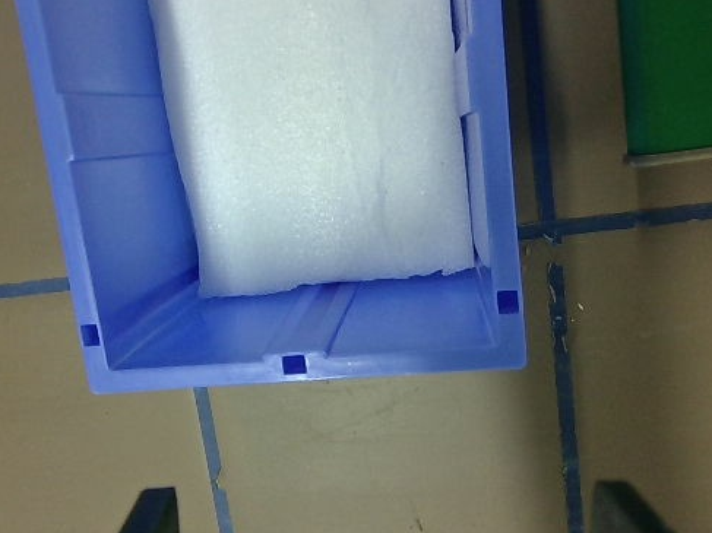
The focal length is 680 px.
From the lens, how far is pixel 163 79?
1.274 feet

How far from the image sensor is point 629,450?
1.441 ft

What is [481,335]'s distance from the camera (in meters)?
0.31

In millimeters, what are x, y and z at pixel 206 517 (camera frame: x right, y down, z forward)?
(-107, 180, 483)

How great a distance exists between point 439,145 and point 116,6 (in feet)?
0.62

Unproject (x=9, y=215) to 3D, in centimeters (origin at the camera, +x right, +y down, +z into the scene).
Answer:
(-23.5, -3.5, 45.0)

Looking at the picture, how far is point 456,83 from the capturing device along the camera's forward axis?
14.64 inches

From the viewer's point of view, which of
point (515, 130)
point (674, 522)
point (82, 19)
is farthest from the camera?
point (674, 522)

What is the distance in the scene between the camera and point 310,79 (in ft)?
1.25

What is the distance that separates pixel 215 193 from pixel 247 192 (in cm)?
2.0

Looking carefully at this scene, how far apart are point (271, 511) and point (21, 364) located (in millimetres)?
206

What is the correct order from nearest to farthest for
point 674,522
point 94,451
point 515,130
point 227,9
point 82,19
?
point 82,19, point 227,9, point 515,130, point 674,522, point 94,451

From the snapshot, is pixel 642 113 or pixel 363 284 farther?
pixel 363 284

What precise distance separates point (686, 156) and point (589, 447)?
20.2 cm

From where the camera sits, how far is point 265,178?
1.290ft

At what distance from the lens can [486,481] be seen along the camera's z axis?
0.45 m

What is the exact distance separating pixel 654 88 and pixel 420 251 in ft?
0.48

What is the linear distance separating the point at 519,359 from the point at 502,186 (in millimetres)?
74

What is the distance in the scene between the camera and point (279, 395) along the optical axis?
1.500 feet

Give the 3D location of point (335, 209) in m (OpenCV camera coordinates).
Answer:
(-0.012, -0.033, 0.394)

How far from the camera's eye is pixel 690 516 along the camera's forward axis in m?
0.44

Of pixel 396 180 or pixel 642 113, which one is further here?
pixel 396 180

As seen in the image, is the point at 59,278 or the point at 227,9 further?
the point at 59,278
